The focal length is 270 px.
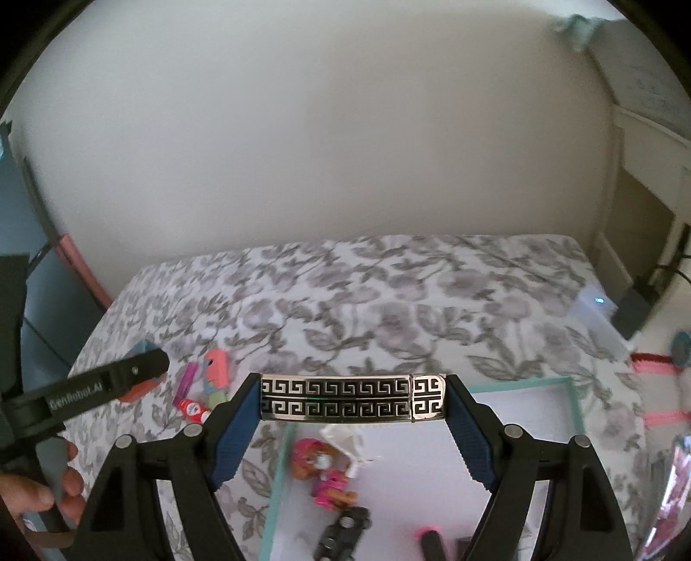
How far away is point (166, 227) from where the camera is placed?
0.62 meters

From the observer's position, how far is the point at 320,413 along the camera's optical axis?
99mm

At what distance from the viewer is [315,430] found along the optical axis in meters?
0.26

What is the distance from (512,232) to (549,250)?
0.300 feet

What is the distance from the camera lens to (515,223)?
1.359ft

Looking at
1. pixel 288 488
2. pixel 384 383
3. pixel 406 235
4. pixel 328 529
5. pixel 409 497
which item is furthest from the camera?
pixel 406 235

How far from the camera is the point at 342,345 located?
1.085ft

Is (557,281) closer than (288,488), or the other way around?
(288,488)

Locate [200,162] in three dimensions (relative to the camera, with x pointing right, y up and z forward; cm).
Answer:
(-34.0, 32.0, 46.9)

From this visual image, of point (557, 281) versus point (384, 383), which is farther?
point (557, 281)

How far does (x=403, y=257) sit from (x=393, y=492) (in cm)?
33.8

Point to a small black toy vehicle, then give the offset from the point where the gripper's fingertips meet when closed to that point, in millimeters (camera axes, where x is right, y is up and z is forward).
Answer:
[346,529], offset (-5, -145, 28)

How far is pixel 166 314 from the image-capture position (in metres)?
0.49

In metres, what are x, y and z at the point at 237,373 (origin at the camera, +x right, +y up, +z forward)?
(-0.156, -0.096, 0.336)

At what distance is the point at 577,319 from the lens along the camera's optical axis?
25.9 cm

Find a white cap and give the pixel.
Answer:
(206, 416)

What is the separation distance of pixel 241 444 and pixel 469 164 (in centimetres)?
47.4

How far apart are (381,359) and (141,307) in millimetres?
641

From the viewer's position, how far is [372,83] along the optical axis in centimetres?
31.4
